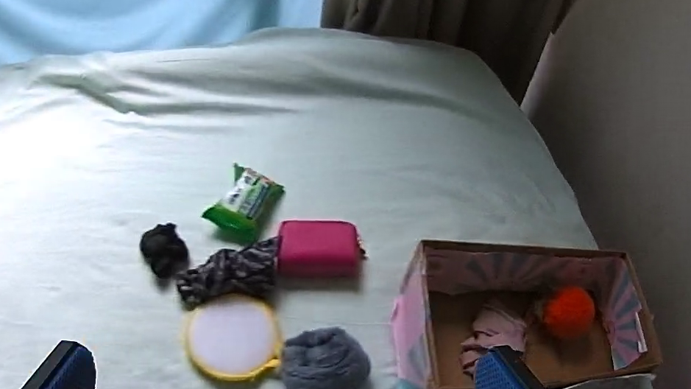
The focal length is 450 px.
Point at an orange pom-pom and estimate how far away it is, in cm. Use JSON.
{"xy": [570, 311], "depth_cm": 44.1}
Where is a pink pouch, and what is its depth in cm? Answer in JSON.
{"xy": [313, 247], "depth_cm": 52.1}
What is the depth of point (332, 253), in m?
0.52
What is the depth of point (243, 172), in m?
0.58
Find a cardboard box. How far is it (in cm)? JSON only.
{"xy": [447, 284], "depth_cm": 49.0}
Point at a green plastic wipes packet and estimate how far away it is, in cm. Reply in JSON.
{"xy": [243, 208], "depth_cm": 55.1}
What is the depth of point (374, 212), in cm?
60.5
